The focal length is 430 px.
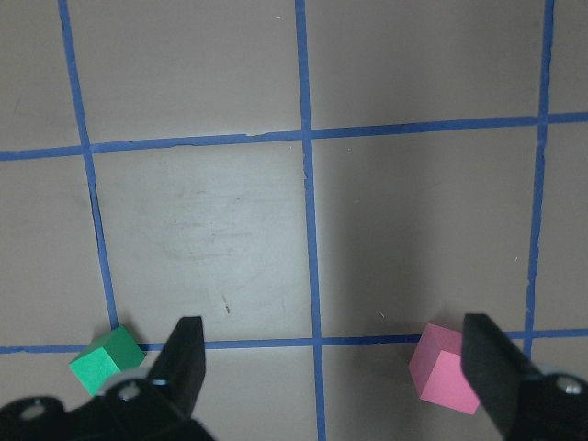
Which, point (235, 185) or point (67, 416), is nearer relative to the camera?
point (67, 416)

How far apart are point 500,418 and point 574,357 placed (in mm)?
463

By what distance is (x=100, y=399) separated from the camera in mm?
97

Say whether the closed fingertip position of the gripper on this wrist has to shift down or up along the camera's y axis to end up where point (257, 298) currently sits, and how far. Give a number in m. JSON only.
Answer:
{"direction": "down", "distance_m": 0.052}

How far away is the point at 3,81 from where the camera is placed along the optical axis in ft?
1.473

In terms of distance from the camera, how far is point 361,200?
46.0cm

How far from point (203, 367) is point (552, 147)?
43.1 centimetres

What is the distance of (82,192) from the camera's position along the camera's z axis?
472 millimetres

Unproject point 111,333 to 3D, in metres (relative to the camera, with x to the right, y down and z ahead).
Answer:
(-0.219, 0.132, 0.495)

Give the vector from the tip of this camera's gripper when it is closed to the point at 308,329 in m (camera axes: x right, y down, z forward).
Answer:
(-0.004, 0.089, 0.336)

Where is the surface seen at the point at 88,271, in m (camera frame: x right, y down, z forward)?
(-0.244, 0.060, 0.492)

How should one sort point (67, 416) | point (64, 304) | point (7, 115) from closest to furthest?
point (67, 416) < point (7, 115) < point (64, 304)

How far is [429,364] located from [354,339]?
0.289 feet

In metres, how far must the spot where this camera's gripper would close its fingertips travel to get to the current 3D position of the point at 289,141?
0.315

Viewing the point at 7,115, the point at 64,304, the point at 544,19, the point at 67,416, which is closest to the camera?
the point at 67,416

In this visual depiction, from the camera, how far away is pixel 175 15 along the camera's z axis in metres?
0.427

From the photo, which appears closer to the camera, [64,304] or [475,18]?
[475,18]

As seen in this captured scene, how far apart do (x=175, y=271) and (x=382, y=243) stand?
0.767 feet

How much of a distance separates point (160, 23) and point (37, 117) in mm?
167

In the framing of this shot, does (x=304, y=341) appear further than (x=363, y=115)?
Yes

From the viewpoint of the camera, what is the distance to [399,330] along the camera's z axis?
0.490 meters

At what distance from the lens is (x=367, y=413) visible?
1.691ft

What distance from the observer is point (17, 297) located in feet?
1.653

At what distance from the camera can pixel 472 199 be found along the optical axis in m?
0.454

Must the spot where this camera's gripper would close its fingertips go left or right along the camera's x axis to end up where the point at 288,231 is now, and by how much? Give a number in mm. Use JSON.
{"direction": "left", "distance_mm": 26}

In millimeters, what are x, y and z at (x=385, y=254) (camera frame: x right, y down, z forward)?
(92, 38, 471)

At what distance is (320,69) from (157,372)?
37.9 centimetres
